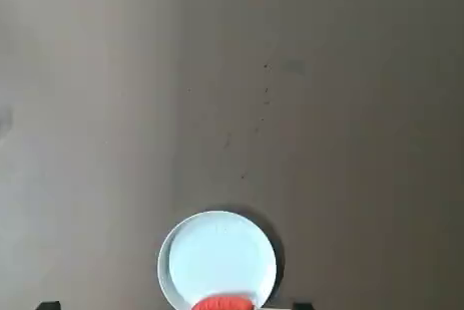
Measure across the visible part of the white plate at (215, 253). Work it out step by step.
True span ≈ 18.2 cm
Edges: (176, 308), (258, 227)
Span in pixels = √((258 - 176)² + (308 - 227)²) = 115 px
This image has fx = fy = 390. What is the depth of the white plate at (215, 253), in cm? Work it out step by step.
Depth = focal length × true span / span in pixels = 390 × 18.2 / 115 = 61.7 cm
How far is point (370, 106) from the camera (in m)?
0.588
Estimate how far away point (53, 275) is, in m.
0.630
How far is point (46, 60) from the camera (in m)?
0.601
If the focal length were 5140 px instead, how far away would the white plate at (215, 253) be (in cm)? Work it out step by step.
Depth = focal length × true span / span in pixels = 5140 × 18.2 / 115 = 813.5 cm
